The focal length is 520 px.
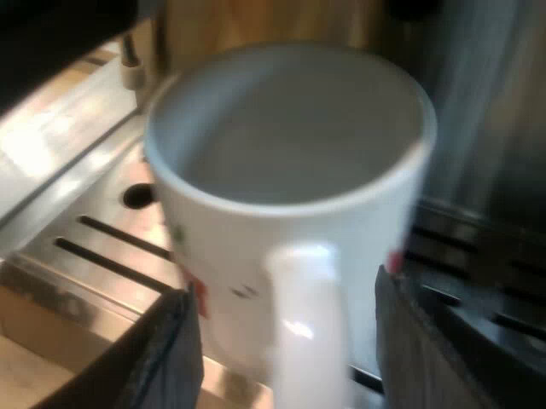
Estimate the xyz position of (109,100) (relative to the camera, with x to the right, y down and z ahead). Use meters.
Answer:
(-0.109, -0.073, 0.336)

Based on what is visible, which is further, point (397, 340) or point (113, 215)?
point (113, 215)

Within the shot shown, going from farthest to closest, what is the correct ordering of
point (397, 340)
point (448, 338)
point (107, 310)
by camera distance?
point (107, 310)
point (397, 340)
point (448, 338)

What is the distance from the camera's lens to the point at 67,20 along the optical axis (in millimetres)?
108

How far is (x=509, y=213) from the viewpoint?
0.244m

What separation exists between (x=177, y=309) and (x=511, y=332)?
15.7 centimetres

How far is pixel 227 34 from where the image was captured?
0.769 ft

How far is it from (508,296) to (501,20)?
0.112 meters

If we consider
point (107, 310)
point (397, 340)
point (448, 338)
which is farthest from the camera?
point (107, 310)

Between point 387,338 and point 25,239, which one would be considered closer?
point 387,338

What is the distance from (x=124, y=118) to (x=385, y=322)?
243 millimetres

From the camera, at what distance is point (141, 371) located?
0.084 m

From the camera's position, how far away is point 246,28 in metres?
0.229

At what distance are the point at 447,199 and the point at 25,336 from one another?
0.215 m

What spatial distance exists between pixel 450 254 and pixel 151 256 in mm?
137

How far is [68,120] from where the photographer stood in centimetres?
32.1

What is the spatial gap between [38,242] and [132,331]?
172 millimetres

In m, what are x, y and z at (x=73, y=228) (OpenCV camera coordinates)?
(-0.100, 0.007, 0.253)

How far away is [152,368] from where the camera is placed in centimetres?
8.8

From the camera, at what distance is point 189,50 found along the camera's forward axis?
0.250 m

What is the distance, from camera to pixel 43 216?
0.862 ft

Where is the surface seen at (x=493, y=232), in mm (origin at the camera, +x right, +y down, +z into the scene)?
(99, 9, 245)

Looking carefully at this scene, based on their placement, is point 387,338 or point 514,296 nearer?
point 387,338
